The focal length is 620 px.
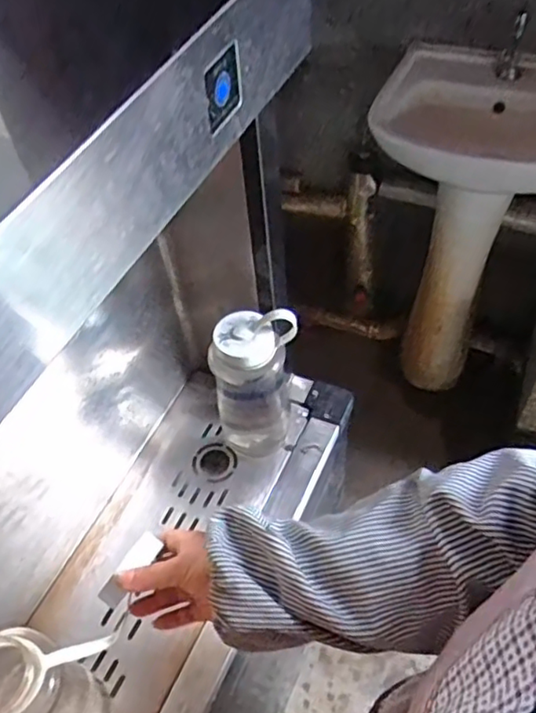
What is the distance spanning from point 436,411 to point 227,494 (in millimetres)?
909

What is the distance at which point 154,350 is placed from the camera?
2.534 feet

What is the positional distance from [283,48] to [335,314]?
123.2 cm

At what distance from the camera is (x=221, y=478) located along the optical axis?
2.523ft

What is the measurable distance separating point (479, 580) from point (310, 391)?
1.508 feet

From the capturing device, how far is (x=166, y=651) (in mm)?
641

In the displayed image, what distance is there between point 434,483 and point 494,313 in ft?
3.98

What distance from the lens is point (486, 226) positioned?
3.779 ft

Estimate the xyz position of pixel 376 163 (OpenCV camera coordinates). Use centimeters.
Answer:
(23.2, -41.6, 136.3)

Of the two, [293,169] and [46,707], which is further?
[293,169]

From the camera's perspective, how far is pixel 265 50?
1.384ft

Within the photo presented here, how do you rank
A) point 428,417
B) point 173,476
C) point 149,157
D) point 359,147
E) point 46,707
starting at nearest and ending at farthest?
point 149,157 < point 46,707 < point 173,476 < point 359,147 < point 428,417

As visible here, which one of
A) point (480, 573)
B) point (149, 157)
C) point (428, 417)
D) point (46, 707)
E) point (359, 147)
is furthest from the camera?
point (428, 417)

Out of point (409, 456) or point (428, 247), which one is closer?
point (428, 247)

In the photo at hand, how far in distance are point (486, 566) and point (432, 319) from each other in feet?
3.71

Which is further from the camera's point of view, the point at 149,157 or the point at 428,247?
the point at 428,247

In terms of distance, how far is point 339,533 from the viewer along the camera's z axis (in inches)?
17.10

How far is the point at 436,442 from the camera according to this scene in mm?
1572

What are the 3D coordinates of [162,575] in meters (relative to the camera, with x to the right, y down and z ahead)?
(-0.080, 0.166, 0.466)

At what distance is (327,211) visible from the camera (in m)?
1.50

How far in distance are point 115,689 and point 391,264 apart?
1145mm

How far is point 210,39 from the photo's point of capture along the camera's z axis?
36.2 cm

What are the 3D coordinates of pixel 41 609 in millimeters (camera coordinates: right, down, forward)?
(-265, 297, 717)
